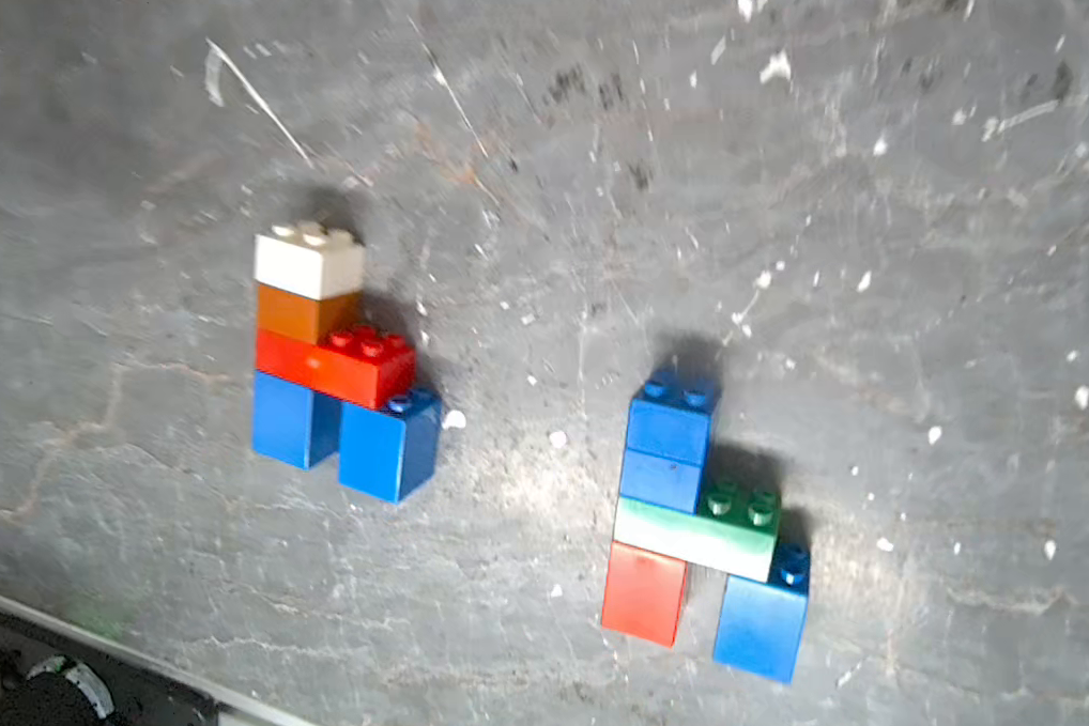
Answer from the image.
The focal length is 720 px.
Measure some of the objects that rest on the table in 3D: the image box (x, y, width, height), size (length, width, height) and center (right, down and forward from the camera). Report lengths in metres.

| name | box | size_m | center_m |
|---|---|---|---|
| toy brick structure | [251, 223, 191, 280] | [0.103, 0.083, 0.032] | [-0.083, -0.003, 0.337] |

